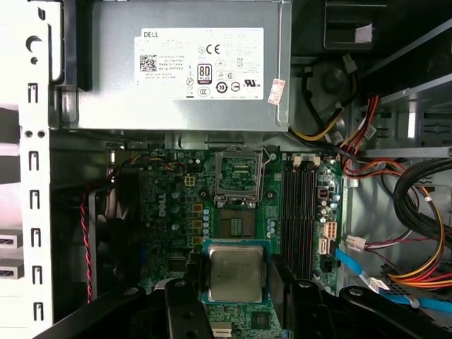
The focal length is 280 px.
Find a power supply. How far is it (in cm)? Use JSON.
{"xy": [177, 70], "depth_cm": 16.8}
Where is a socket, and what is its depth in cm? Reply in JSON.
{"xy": [241, 173], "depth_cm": 31.3}
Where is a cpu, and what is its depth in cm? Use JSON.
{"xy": [234, 276], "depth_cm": 15.5}
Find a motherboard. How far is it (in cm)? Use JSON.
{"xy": [169, 212], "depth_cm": 31.7}
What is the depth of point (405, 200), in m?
0.28
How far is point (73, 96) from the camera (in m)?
0.17
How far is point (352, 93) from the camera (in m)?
0.30
